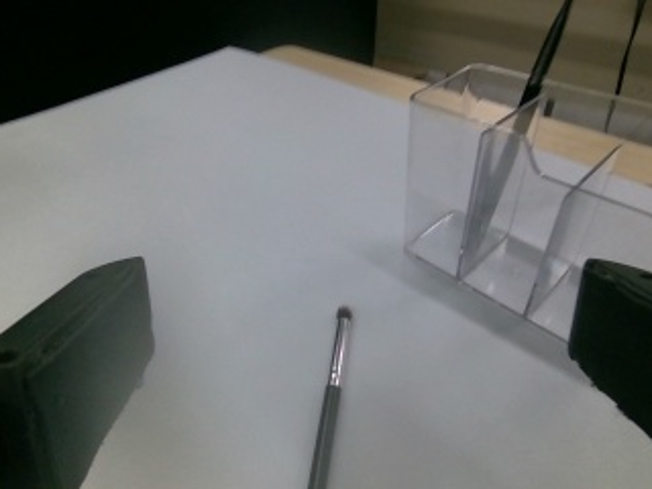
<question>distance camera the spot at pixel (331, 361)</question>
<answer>The spot at pixel (331, 361) sits about 22.5 cm away.</answer>
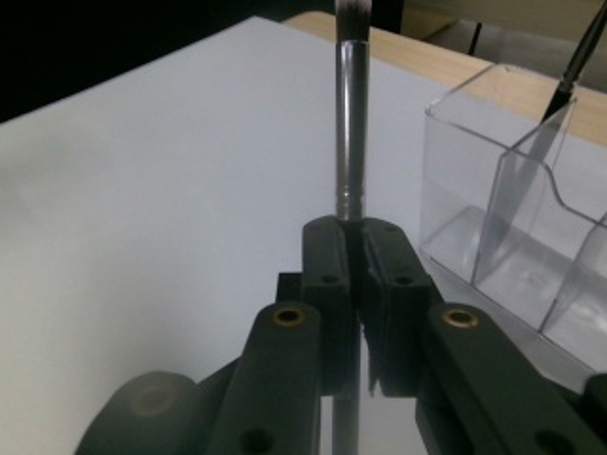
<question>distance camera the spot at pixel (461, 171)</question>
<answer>The spot at pixel (461, 171) sits about 19.1 cm away.</answer>
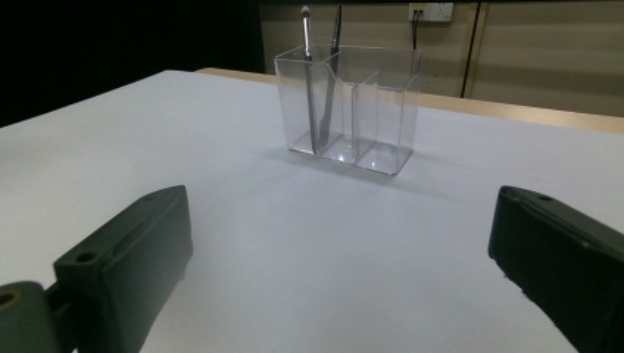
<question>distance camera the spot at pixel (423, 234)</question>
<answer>The spot at pixel (423, 234) sits about 23.7 cm away.</answer>
